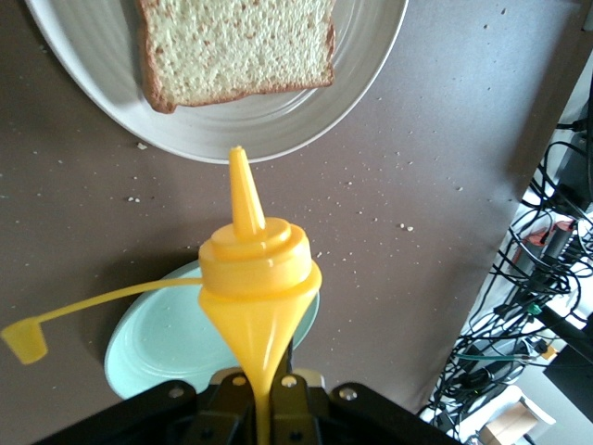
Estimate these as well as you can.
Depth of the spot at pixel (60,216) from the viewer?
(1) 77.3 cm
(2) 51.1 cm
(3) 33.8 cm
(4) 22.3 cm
4
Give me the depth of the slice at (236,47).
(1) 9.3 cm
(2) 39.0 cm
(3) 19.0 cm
3
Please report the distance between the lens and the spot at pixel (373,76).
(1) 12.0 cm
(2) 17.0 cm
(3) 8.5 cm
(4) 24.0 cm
4
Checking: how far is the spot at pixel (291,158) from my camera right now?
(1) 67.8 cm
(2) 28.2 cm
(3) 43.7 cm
2
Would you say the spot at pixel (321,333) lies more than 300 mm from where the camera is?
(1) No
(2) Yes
2
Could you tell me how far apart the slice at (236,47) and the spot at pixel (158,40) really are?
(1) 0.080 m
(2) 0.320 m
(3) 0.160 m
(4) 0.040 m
4
